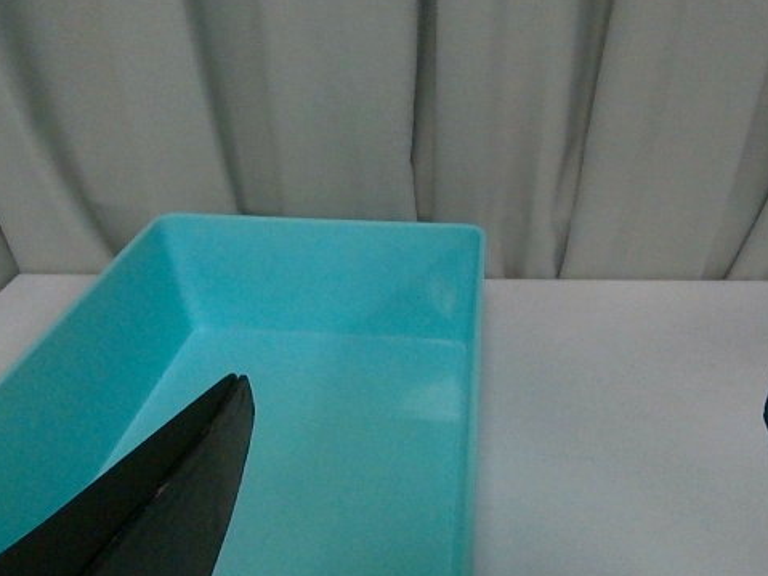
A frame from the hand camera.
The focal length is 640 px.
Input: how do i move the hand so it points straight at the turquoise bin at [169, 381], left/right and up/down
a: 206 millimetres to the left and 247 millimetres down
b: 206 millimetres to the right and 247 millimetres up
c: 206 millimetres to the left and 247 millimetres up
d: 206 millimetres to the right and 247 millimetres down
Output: a
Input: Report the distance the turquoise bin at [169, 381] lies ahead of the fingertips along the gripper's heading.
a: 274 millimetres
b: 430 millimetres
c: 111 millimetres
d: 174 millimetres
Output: a
